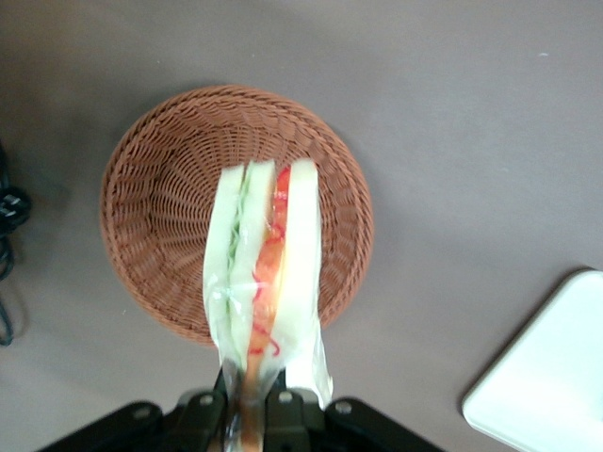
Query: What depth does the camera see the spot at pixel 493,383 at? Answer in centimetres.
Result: 48.6cm
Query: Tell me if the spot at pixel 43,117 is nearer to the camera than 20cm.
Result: nope
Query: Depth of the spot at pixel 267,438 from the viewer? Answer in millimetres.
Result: 88mm
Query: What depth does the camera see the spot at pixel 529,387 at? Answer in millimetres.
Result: 488mm
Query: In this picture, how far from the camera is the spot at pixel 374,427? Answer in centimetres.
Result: 9.9cm
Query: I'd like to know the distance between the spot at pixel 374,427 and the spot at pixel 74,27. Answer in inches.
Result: 18.7in
